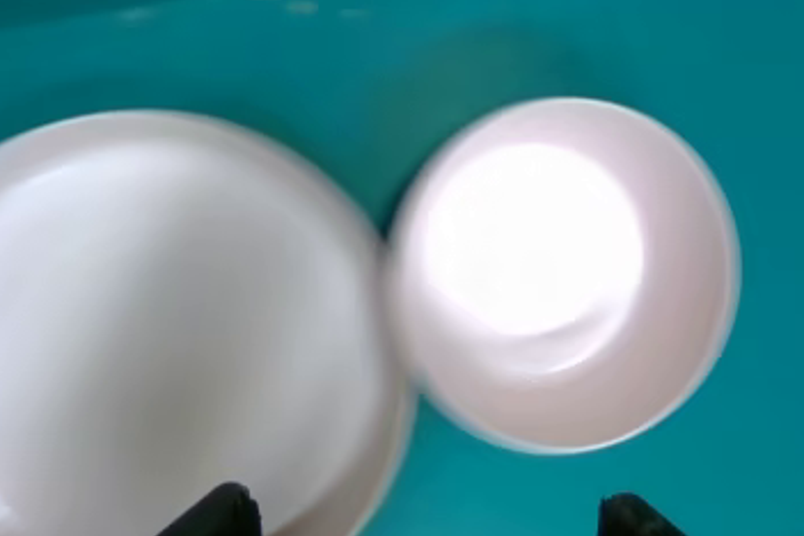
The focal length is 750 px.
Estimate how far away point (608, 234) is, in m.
0.29
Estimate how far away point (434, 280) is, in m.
0.28
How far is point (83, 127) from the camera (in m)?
0.26
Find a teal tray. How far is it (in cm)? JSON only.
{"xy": [795, 120], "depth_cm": 30.8}
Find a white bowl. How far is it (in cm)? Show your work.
Location: (564, 273)
Opposite edges: (508, 109), (622, 440)
Span in the image = sqrt((622 - 508)**2 + (440 - 109)**2) = 350 px
Real span ~ 13.0 cm
Distance from the camera = focal length * real span / span in the image = 750 * 13.0 / 350 = 27.9 cm
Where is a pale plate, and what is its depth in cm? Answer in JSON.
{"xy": [134, 349], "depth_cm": 27.5}
